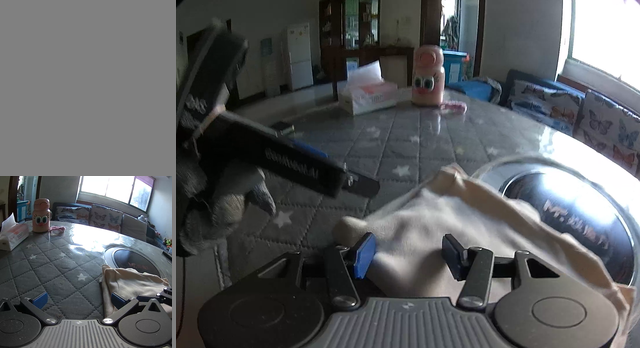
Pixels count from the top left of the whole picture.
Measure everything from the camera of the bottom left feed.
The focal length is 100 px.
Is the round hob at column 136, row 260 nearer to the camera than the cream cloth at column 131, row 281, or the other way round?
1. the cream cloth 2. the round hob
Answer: 1
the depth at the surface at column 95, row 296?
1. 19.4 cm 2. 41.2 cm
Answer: 1
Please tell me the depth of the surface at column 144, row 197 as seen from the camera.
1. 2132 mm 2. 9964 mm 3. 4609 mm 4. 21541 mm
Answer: 1
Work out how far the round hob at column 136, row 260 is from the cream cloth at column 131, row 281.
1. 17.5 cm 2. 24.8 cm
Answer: 1
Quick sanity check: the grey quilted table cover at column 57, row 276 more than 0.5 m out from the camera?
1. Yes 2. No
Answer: 2
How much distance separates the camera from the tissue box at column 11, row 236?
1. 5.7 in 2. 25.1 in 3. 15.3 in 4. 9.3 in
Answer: 4
